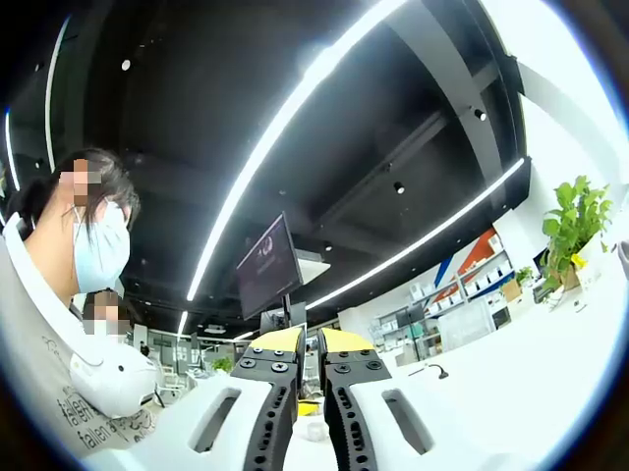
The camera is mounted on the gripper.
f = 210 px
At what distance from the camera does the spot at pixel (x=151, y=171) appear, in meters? 2.196
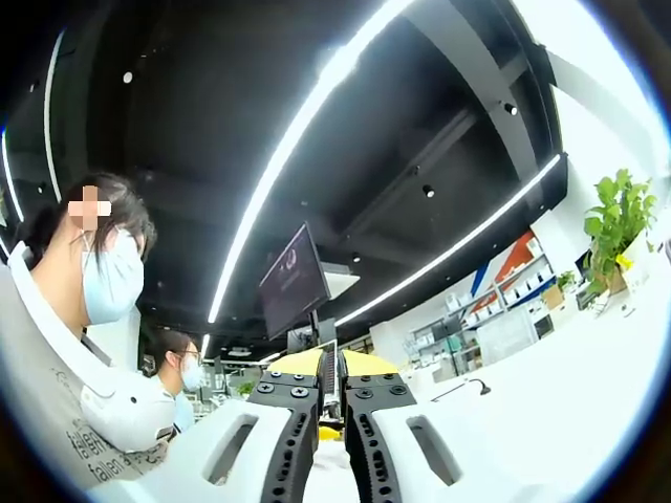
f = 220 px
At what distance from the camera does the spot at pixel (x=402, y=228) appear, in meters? 3.494
